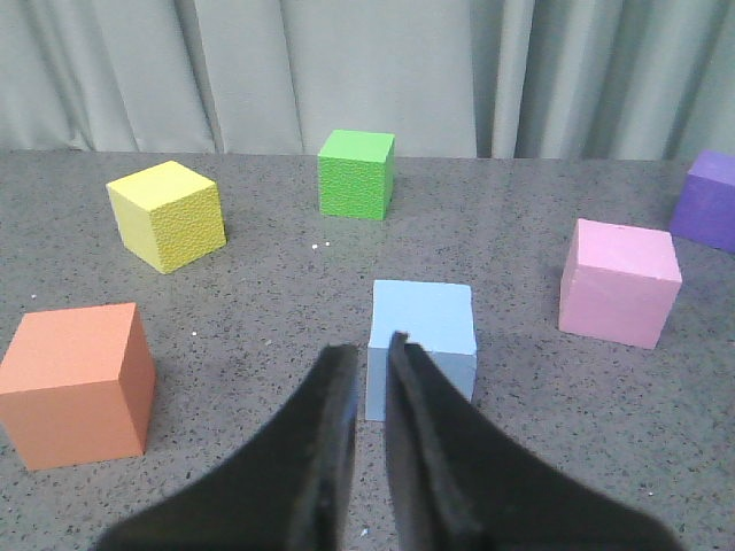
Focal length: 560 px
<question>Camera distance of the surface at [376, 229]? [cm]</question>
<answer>Close to 51.1cm.</answer>
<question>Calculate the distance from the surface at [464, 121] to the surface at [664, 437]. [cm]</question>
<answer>38.6cm</answer>
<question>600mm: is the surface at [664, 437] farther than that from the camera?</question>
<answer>Nope</answer>
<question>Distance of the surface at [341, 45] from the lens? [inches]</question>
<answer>Depth: 22.7in.</answer>
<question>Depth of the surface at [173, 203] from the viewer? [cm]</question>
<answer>43.0cm, roughly.</answer>
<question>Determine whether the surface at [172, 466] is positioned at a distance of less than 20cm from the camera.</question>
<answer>Nope</answer>
